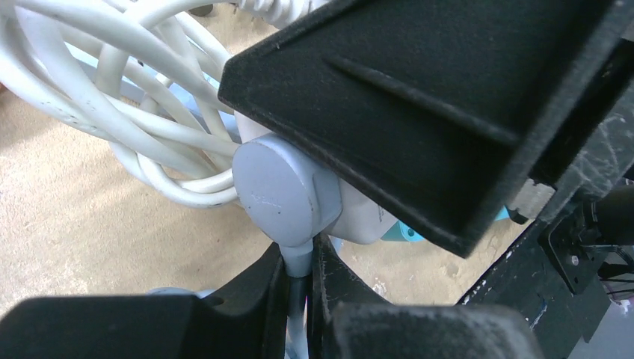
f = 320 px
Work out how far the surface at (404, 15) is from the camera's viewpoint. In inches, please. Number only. 2.6
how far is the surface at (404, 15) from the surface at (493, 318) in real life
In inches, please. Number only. 2.3
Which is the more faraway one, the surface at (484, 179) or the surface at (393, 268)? surface at (393, 268)
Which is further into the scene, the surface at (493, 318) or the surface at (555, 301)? surface at (555, 301)
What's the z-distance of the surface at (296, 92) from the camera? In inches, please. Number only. 3.2
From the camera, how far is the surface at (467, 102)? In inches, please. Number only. 2.5
